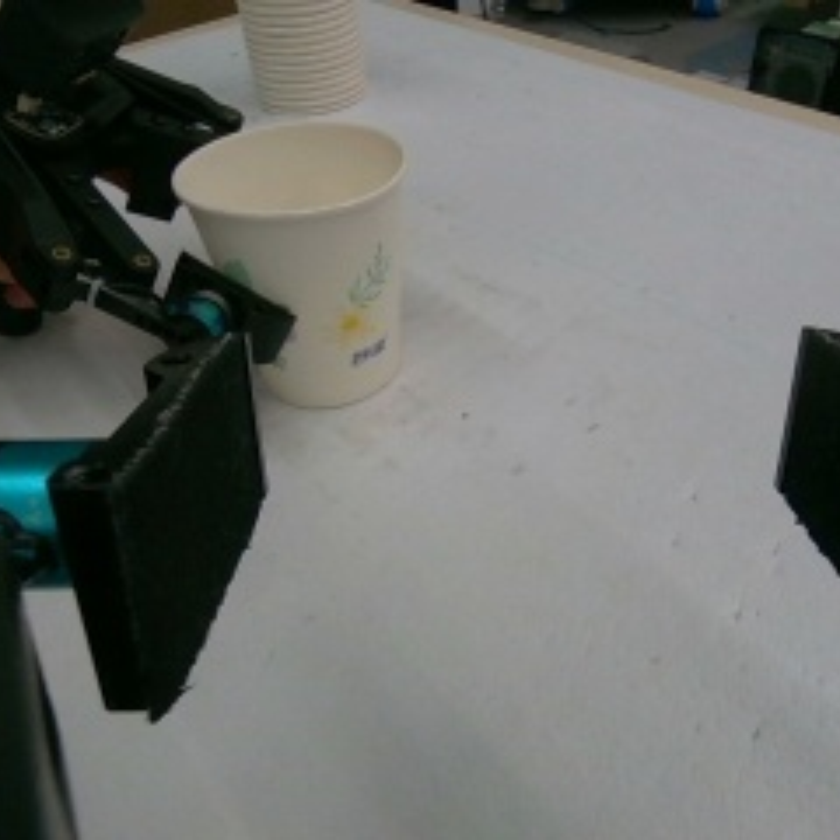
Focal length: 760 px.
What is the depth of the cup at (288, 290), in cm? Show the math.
Real size ≈ 9.7 cm
Endpoints: (288, 124), (288, 400)
Size in the image = 400 - 124 = 276 px
Distance = focal length * real size / size in the image = 760 * 9.7 / 276 = 26.7 cm
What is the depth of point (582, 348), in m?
0.293
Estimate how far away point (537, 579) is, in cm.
21.7
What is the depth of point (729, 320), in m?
0.303
